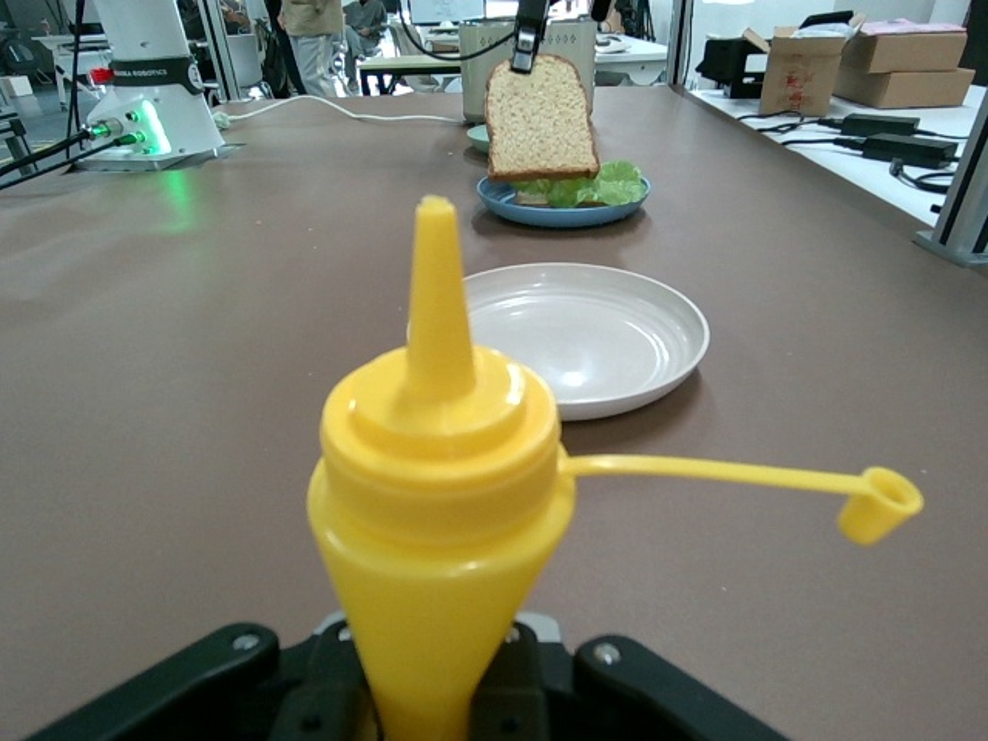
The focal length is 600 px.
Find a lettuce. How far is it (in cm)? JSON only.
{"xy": [619, 186], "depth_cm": 63.9}
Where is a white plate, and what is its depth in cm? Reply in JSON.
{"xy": [612, 338], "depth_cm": 42.1}
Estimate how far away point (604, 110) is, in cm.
128.3
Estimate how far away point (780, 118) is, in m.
1.17
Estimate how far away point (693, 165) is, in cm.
85.7
